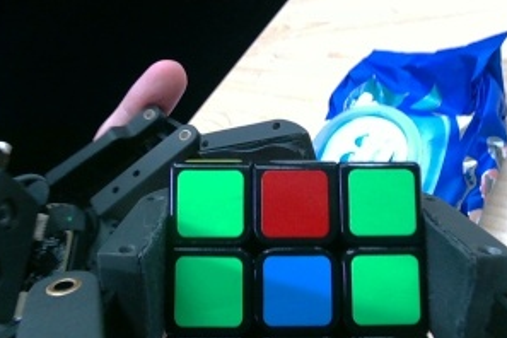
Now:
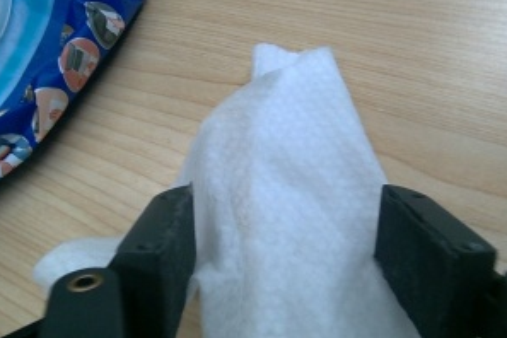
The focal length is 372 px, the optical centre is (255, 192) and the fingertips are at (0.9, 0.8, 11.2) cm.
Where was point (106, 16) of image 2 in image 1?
[501, 146]
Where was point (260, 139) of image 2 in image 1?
out of view
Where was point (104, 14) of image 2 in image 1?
[499, 145]
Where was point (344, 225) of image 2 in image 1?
out of view
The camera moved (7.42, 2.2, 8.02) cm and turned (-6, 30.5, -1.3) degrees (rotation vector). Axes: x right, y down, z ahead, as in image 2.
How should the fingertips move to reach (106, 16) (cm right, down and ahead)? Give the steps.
Match in image 1: (501, 146)
Lens distortion: small
Without the rotation = (501, 146) rotated by (6, -30.5, 1.3) degrees = (277, 119)
Shift in x = 277 - 106 = 171 px
Pixels from centre = 277 - 255 = 22 px
Depth = (focal length · move right - pixels from centre · move ahead) / shift = (372 · 7.42 - 22 · 8.02) / 171 = (2760.24 - 176.44) / 171 = 2583.8 / 171 = 15.1 cm
Right of the camera = (x - centre x) · depth / focal length = (106 - 255) · 15.1 / 372 = -6.0 cm
Down from the camera = (y - centre y) · depth / focal length = (16 - 192) · 15.1 / 372 = -7.1 cm
From the fingertips = (right, down, depth) - fingertips = (-6.0, -7.1, 15.1) - (0.9, 0.8, 11.2) = (-6.9, -7.9, 3.9) cm
Would closing now pinch that exact spot? no
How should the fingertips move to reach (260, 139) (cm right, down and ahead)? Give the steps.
Match in image 1: out of view, so can't triangulate
Depth by eye ≈ 11.0 cm
Right of the camera = (x - centre x) · depth / focal length = (260 - 255) · 11.0 / 372 = 0.1 cm
Down from the camera = (y - centre y) · depth / focal length = (139 - 192) · 11.0 / 372 = -1.6 cm
From the fingertips = (right, down, depth) - fingertips = (0.1, -1.6, 11.0) - (0.9, 0.8, 11.2) = (-0.8, -2.4, -0.2) cm
Would closing now pinch that exact spot? no
